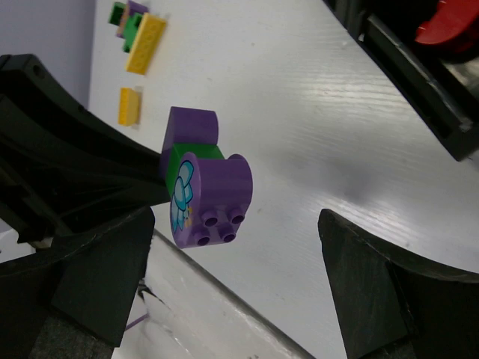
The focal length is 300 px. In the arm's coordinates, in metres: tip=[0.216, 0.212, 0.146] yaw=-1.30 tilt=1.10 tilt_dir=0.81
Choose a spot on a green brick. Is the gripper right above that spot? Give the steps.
Green brick: at (203, 151)
Where the gripper would land: (355, 200)
Offset right in the image ≈ -0.043 m
Offset up in the image ≈ 0.035 m
Image right, in the arm's axes = (cos(yaw), sin(yaw)) = (cos(-1.30), sin(-1.30)) = (0.267, -0.964)
Image up, in the arm's axes = (-sin(yaw), cos(yaw)) = (0.964, 0.267)
Move = offset right × image right + offset up × image up = -0.043 × (0.267, -0.964) + 0.035 × (0.964, 0.267) = (0.022, 0.051) m
Goal = tip + move = (0.216, 0.212) + (0.022, 0.051) = (0.238, 0.263) m
Distance to move = √(0.022² + 0.051²) = 0.056 m
Lined up (within 0.02 m)? 0.056 ≥ 0.02, so no
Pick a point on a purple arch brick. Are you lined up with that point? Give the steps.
Purple arch brick: at (220, 182)
Where the gripper would land: (355, 200)
Offset right in the image ≈ -0.008 m
Offset up in the image ≈ 0.016 m
Image right, in the arm's axes = (cos(yaw), sin(yaw)) = (cos(-1.30), sin(-1.30)) = (0.267, -0.964)
Image up, in the arm's axes = (-sin(yaw), cos(yaw)) = (0.964, 0.267)
Move = offset right × image right + offset up × image up = -0.008 × (0.267, -0.964) + 0.016 × (0.964, 0.267) = (0.013, 0.012) m
Goal = tip + move = (0.216, 0.212) + (0.013, 0.012) = (0.229, 0.224) m
Distance to move = √(0.013² + 0.012²) = 0.018 m
Lined up (within 0.02 m)? 0.018 < 0.02, so yes
